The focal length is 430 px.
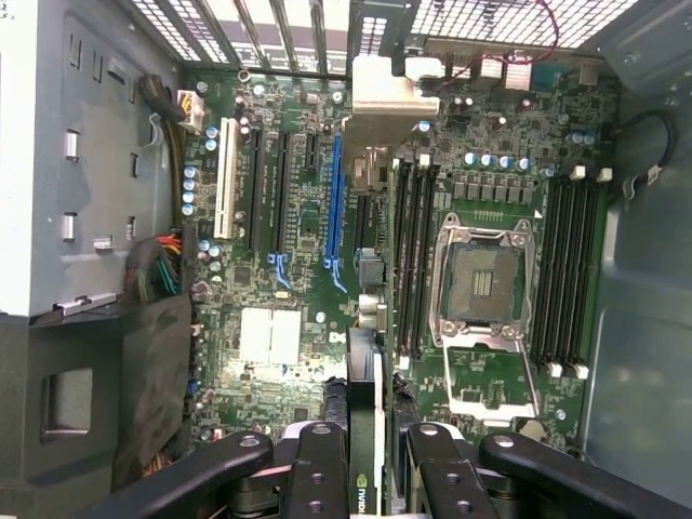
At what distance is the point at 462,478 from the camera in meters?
0.083

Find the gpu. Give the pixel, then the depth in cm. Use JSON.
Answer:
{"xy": [367, 402], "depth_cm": 13.3}

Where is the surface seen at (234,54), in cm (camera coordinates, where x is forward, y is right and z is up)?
(28.6, -7.5, 14.2)

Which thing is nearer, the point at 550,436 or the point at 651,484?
the point at 651,484

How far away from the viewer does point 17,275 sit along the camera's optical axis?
0.177 metres

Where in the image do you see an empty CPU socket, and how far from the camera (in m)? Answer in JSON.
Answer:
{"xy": [481, 285], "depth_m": 0.324}

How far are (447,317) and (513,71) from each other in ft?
0.587

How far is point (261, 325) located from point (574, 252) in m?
0.244

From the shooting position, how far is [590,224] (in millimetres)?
321

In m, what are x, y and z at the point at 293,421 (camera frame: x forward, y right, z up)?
(0.331, -0.040, -0.122)

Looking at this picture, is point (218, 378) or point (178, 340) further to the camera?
point (218, 378)

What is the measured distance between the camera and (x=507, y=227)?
323mm

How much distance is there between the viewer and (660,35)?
0.226 m

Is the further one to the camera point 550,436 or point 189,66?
point 550,436

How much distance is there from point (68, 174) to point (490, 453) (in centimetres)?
21.0

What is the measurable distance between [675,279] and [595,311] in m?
0.078

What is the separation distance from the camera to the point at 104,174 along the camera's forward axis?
0.228 m

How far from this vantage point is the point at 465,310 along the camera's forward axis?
325mm

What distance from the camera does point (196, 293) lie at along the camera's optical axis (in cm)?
31.5
